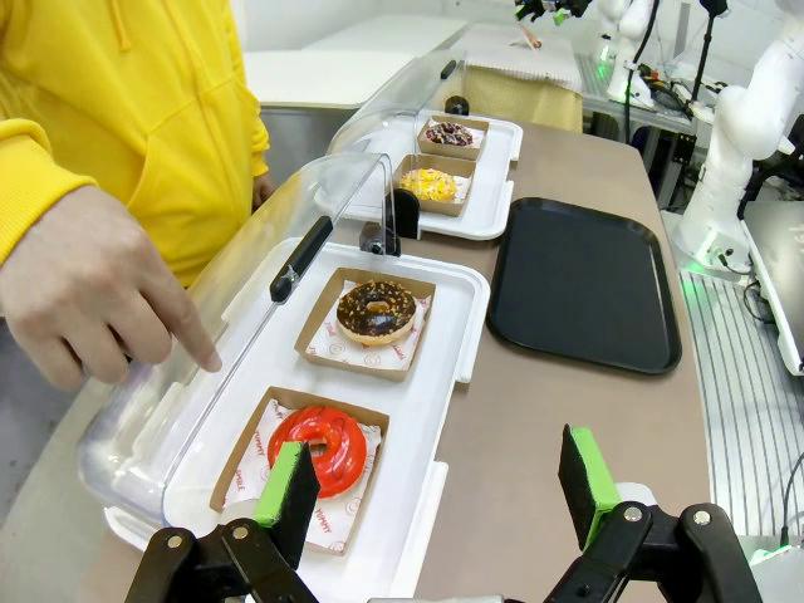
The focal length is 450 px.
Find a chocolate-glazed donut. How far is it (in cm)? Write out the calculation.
Location: (374, 313)
Opposite edges: (337, 313), (413, 313)
Size in the image = 413 - 337 = 76 px
Real size: about 9.0 cm
Depth = focal length * real size / size in the image = 450 * 9.0 / 76 = 53.3 cm
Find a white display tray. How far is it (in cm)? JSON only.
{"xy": [381, 564], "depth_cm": 35.6}
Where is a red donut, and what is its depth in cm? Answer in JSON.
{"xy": [324, 426], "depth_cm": 40.7}
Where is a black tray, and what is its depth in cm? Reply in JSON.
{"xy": [579, 289], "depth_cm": 60.8}
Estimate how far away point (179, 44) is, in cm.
41.4
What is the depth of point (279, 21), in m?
1.590
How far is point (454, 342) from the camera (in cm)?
53.1
